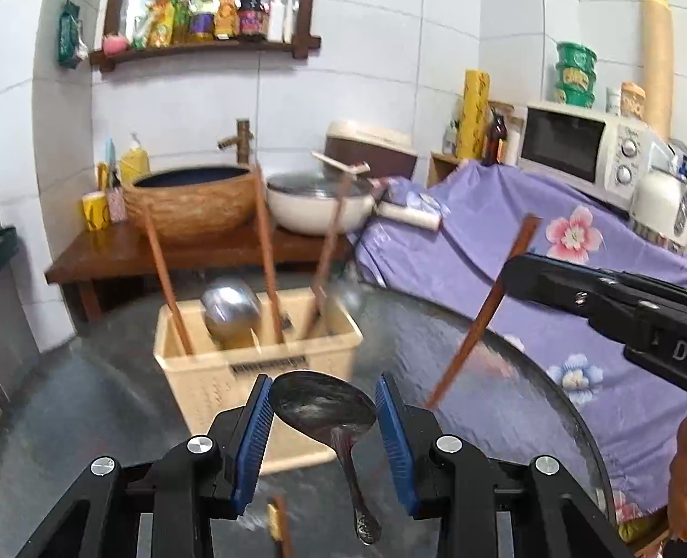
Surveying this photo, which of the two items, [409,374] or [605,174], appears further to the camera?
[605,174]

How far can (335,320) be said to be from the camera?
26.9 cm

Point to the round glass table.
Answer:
(491, 381)

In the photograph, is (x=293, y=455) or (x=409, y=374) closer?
(x=293, y=455)

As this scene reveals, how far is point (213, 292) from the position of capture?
10.05 inches

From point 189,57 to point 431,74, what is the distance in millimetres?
893

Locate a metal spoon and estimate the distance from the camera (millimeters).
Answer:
(327, 409), 122 millimeters

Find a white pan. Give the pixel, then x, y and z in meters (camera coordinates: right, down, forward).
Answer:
(316, 200), at (-0.060, -0.181, 0.757)

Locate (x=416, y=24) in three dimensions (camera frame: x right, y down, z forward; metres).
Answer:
(0.293, -0.984, 1.002)

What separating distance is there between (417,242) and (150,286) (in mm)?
871

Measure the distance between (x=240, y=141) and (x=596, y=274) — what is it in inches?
40.92

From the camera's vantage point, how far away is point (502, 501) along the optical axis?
0.062 metres

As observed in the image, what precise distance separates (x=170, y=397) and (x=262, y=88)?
1.008 meters

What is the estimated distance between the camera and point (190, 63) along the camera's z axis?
853 mm

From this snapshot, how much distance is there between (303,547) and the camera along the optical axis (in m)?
0.212

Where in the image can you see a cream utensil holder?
[267,358]

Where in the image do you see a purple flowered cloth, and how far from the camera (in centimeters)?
(473, 241), 82.6 centimeters

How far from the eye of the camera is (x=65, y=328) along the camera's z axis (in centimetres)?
71.0

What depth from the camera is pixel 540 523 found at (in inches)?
1.88

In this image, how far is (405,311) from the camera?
1.847ft

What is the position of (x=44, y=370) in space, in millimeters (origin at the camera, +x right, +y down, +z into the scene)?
(-427, 126, 324)

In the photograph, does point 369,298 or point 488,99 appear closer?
point 369,298

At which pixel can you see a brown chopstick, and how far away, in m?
(285, 556), 0.200 m
